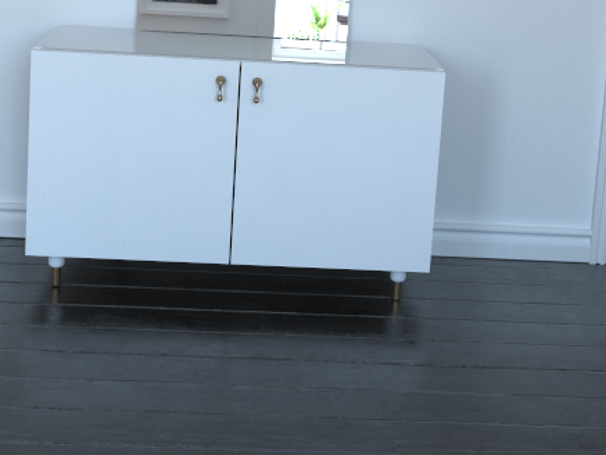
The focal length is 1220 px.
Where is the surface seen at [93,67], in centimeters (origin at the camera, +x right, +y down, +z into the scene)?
(-60, -46, 349)

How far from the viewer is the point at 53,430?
9.38 ft

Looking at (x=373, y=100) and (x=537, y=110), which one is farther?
(x=537, y=110)

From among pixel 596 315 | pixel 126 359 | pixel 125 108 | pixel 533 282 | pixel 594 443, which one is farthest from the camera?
pixel 533 282

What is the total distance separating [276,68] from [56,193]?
741 millimetres

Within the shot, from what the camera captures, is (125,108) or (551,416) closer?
(551,416)

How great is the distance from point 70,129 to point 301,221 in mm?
729

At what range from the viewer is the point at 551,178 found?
4234 mm

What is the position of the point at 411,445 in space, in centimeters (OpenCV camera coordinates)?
(25, 50, 289)

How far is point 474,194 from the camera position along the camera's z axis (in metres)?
4.24

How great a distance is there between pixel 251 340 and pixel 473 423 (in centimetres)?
71

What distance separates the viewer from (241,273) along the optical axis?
3.98 m

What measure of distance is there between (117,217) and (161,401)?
0.77 metres

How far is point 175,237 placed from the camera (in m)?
3.65

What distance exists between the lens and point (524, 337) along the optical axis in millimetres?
3586

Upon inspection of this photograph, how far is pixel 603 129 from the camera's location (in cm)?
416

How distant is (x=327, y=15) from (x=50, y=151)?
3.41 ft

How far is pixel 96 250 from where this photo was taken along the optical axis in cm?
365

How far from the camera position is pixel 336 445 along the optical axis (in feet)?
9.42

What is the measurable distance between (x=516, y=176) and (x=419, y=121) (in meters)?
0.77

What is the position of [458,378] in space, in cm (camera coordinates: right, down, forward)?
(41, 39, 329)

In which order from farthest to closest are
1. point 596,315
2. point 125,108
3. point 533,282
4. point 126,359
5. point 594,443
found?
1. point 533,282
2. point 596,315
3. point 125,108
4. point 126,359
5. point 594,443

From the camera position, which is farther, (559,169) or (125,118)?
(559,169)
